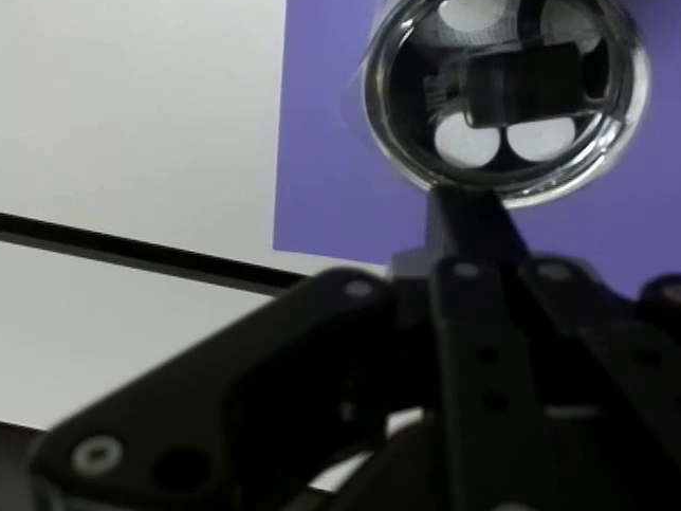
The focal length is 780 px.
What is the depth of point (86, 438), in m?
0.088
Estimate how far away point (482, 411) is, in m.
0.087
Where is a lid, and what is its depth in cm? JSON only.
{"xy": [412, 74], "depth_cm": 24.0}
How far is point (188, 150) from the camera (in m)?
0.378
